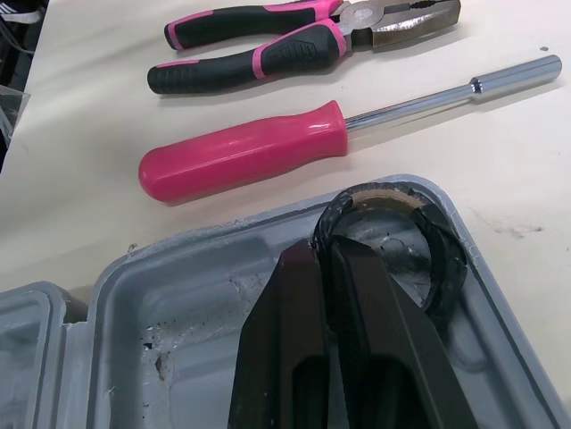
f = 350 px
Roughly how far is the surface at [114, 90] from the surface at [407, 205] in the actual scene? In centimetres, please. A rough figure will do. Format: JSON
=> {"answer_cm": 20}
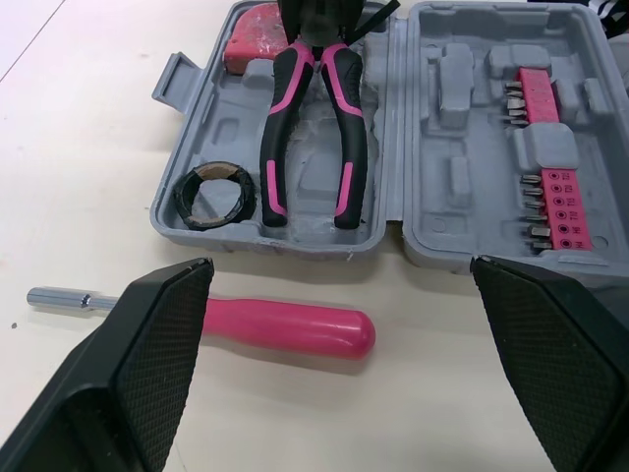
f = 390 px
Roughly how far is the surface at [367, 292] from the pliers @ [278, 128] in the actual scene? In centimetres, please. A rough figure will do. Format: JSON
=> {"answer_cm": 10}
